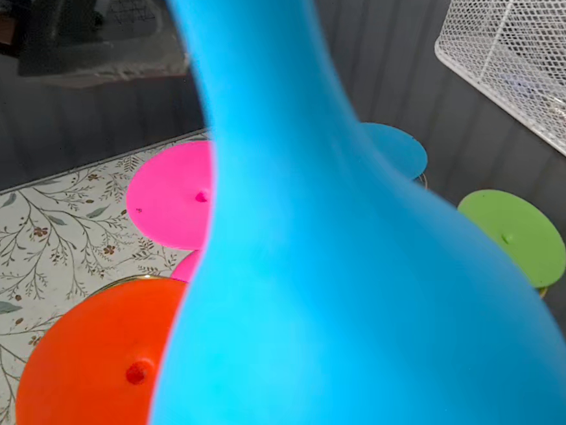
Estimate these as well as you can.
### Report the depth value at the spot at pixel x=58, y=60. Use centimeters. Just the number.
15.7

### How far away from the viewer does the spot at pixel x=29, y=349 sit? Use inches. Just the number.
22.6

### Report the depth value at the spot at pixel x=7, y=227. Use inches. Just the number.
26.8

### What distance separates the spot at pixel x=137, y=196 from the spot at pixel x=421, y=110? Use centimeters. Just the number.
45.2

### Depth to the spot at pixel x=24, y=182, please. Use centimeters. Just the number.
79.0

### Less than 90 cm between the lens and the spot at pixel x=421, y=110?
Yep.

